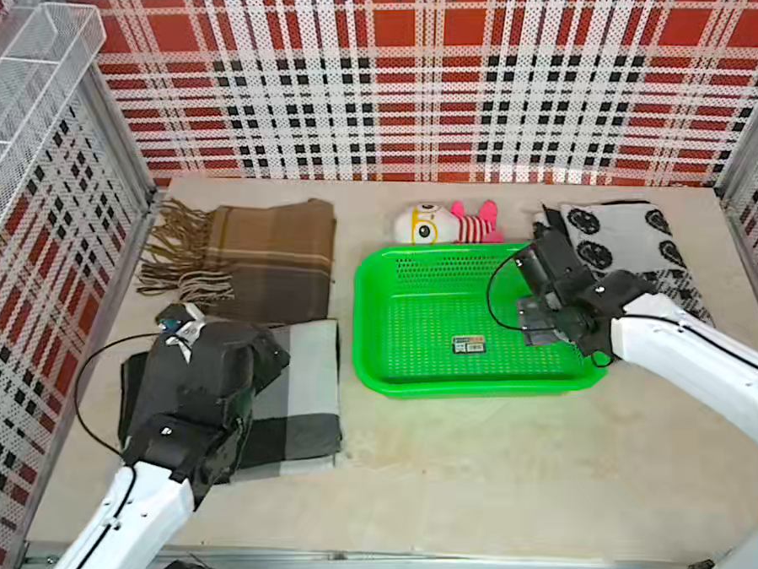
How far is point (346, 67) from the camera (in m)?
1.071
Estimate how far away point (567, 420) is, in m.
0.929
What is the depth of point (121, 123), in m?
1.152
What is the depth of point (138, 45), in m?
1.026
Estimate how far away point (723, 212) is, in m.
1.230
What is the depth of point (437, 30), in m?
1.015
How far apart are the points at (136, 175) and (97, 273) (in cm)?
21.0
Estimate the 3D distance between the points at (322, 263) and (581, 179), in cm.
56.4
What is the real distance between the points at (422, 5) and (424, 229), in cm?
36.4
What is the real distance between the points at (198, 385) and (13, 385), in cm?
46.1
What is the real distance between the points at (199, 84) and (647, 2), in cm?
76.8
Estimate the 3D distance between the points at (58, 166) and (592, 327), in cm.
86.7
